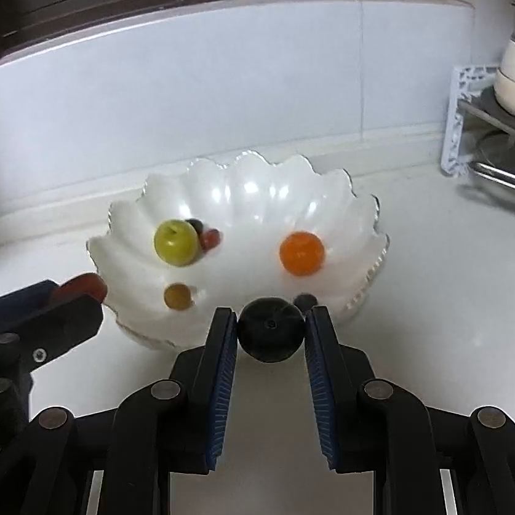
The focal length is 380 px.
[request] The green fruit seen at (x=177, y=240) width? In centimetres, please. A rough figure will do. Reply in plain English.
[reply] roughly 5 cm
[request] What's the grasp width for the dark round fruit seen at (x=269, y=324)? In centimetres, please. A rough figure will do. Reply in plain English.
[reply] Approximately 2 cm.
[request] Next, the distance between the dark round fruit seen at (x=269, y=324) and the green fruit seen at (x=177, y=240). In centimetres, please. A rough figure will do. Reply in plain English.
[reply] About 28 cm apart.
[request] Tell me the distance from the viewpoint to the white scalloped bowl. In centimetres, please. A rough figure will do. Reply in plain English.
[reply] 46 cm or so.
